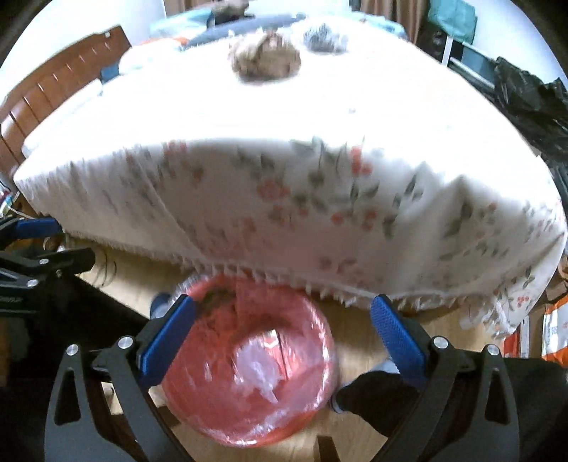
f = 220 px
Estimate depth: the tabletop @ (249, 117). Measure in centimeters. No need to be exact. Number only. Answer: 15
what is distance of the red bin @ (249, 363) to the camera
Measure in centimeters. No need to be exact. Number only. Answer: 47
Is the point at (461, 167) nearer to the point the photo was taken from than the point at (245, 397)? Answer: yes
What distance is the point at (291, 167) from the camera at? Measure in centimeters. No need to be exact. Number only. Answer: 15
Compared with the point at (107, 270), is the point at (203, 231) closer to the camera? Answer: yes
